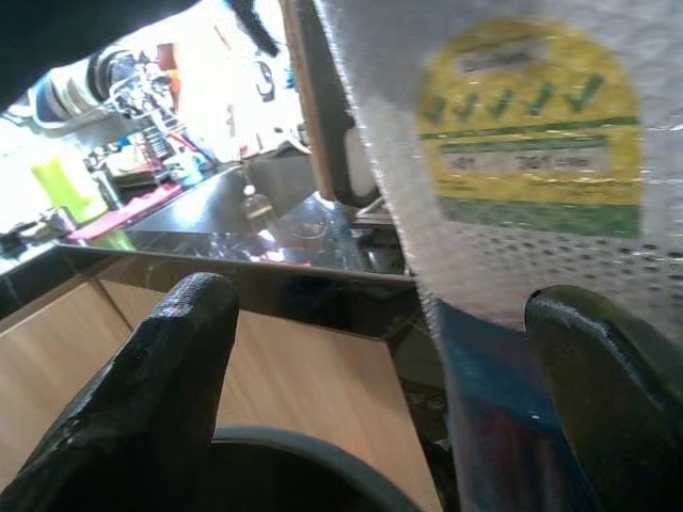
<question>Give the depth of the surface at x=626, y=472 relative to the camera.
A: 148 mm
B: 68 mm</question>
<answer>B</answer>
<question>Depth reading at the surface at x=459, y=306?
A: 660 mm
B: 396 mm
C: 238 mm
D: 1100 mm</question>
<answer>C</answer>
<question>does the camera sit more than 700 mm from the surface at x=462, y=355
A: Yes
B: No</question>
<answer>B</answer>
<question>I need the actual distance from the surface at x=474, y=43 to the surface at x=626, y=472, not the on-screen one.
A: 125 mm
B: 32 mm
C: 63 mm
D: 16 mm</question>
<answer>A</answer>
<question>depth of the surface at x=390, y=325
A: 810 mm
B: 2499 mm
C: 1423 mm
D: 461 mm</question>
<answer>D</answer>
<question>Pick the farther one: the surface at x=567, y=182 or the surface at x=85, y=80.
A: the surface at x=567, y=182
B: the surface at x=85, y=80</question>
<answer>B</answer>
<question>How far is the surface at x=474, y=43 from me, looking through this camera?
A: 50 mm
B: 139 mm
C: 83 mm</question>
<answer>B</answer>
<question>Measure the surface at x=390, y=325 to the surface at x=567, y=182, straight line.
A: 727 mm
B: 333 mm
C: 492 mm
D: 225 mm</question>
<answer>B</answer>
